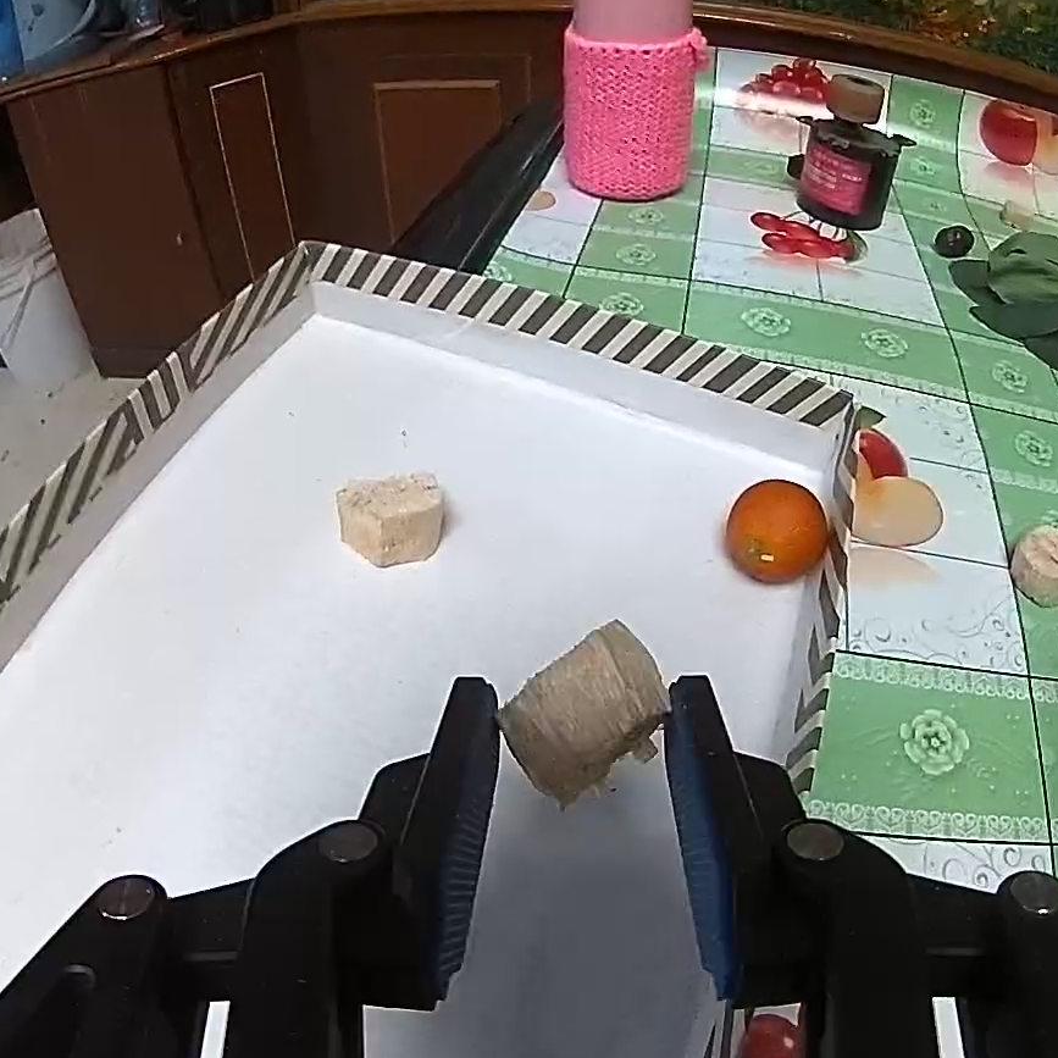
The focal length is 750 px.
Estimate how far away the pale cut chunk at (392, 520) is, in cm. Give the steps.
True size ≈ 2.7 cm
Endpoints: (387, 477), (398, 565)
Size in the image = sqrt((398 - 387)^2 + (565 - 477)^2) = 89 px
Distance from the camera = focal length * true size / size in the image = 750 * 2.7 / 89 = 22.8 cm
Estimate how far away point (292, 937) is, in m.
0.062
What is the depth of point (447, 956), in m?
0.071
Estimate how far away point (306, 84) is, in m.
1.135
